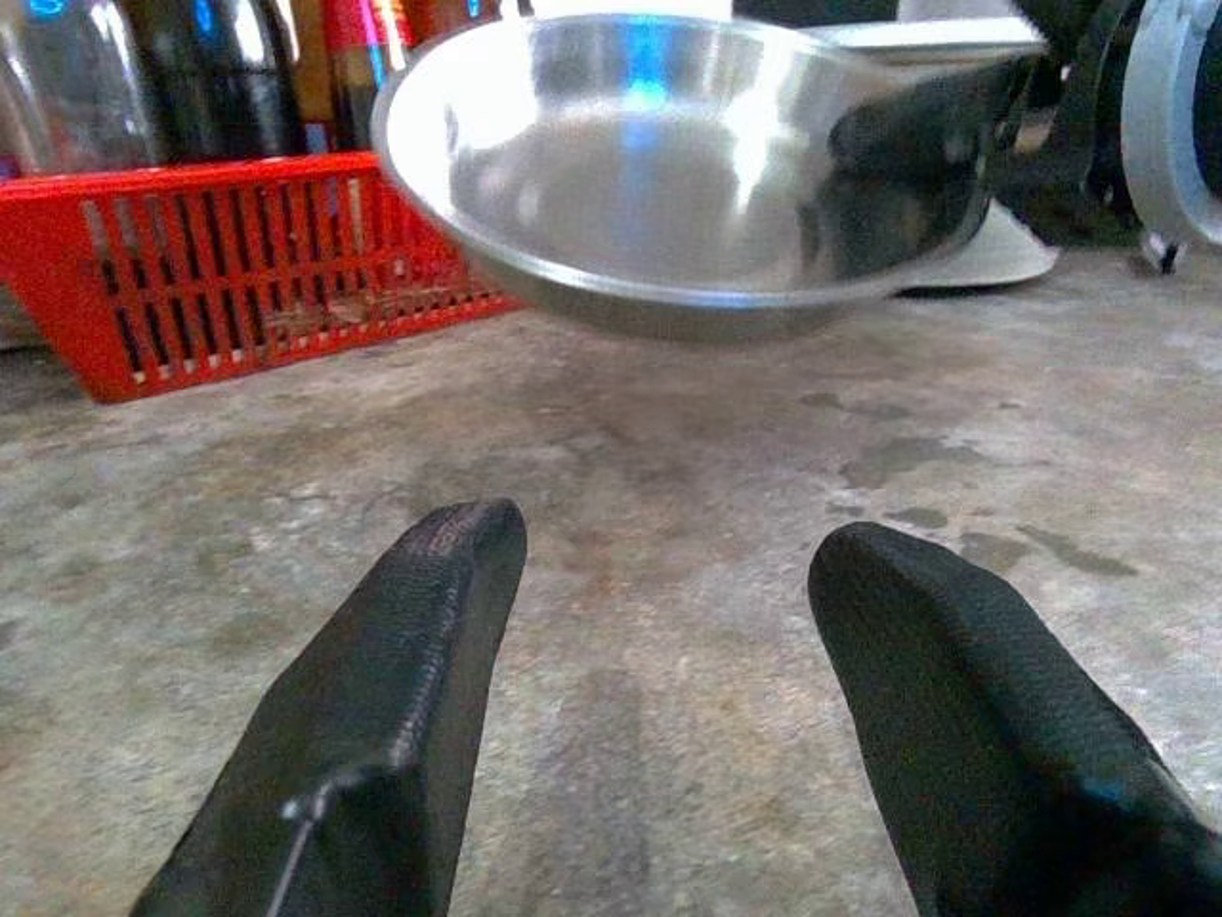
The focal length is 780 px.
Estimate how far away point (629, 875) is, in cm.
11.7
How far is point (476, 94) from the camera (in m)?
0.23
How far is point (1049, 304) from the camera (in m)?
0.40
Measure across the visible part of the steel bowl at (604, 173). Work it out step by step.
Real size ≈ 14.9 cm
Endpoints: (382, 162), (982, 192)
Apparent size = √((982 − 382)² + (192 − 162)²) = 601 px
